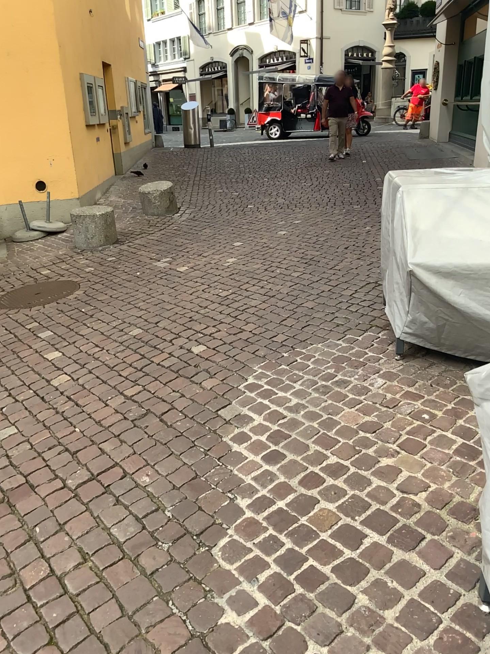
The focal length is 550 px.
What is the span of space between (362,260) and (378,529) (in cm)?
312

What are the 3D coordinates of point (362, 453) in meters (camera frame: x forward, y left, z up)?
(2.32, -0.50, -0.53)

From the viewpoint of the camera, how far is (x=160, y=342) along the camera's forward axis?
3.64m

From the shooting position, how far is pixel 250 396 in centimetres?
286

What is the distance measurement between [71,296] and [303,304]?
212 cm

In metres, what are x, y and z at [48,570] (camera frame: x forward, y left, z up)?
(1.92, 0.69, -0.85)

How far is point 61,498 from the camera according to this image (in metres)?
2.27

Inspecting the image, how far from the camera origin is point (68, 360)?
3.56 meters

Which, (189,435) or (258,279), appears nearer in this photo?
(189,435)

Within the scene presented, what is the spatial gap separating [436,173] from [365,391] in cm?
122

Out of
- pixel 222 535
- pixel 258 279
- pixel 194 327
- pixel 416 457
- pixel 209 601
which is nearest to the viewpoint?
pixel 209 601

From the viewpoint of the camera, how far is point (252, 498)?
2.14 m

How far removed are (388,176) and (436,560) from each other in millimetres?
1917

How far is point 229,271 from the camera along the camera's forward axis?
4912 millimetres

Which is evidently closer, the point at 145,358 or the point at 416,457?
the point at 416,457

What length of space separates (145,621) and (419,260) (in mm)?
1893

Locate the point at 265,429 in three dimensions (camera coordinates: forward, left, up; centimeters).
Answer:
(257, -10, -48)

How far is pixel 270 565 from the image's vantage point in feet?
5.95

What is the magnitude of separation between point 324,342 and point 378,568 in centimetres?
173

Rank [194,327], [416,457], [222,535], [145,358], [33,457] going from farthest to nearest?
[194,327] > [145,358] > [33,457] > [416,457] > [222,535]

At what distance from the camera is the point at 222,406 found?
2804 mm

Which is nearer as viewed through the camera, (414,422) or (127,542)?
(127,542)

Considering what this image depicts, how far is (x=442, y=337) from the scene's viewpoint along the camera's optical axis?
2.84m
